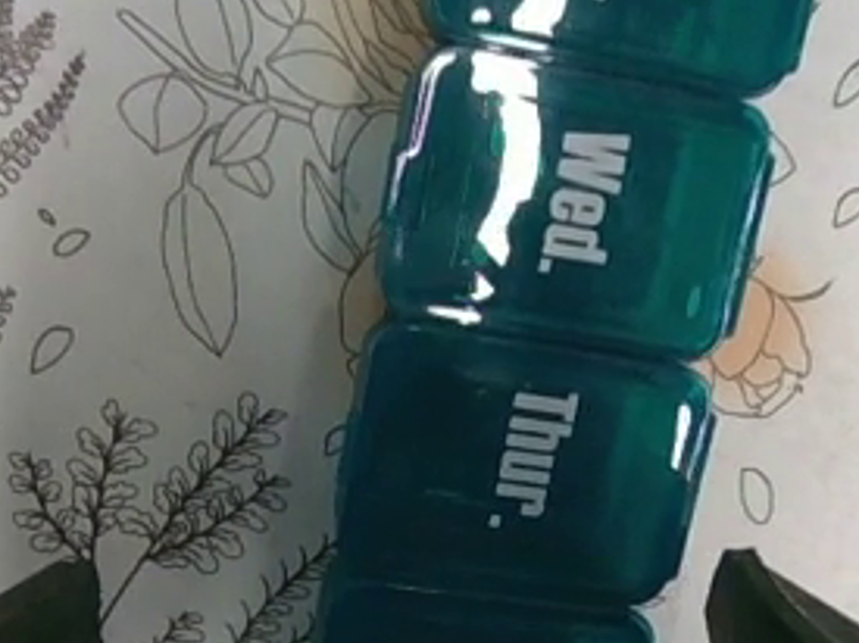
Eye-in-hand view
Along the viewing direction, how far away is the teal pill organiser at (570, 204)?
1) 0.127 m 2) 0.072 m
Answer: 1)
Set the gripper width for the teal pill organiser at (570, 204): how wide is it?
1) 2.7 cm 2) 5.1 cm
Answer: 1)
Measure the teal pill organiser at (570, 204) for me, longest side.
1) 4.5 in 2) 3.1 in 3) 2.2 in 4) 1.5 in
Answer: 4)
